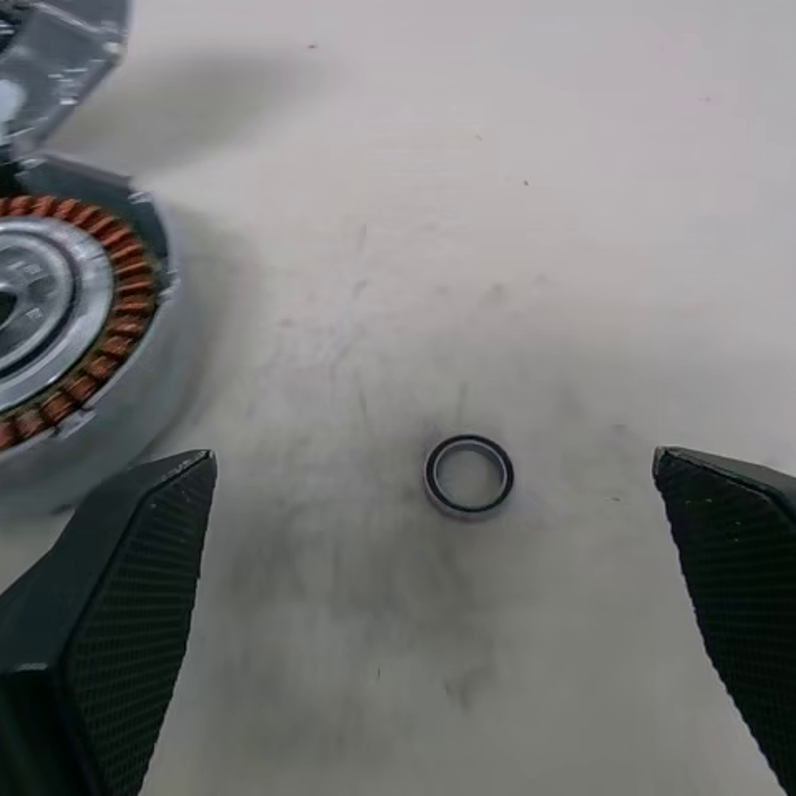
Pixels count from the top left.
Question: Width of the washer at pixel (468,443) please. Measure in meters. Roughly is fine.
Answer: Roughly 0.02 m

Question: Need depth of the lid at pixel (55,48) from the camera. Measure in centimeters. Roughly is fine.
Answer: Roughly 15 cm

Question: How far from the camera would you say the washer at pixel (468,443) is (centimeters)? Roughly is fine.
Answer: Roughly 14 cm

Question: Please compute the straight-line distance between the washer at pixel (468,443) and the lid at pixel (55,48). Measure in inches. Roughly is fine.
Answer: Roughly 5 in

